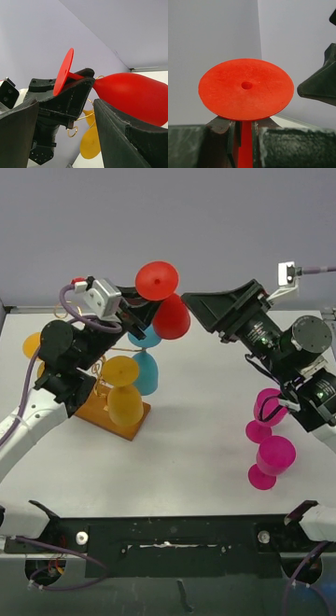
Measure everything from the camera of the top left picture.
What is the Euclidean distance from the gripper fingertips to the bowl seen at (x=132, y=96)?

10.4 centimeters

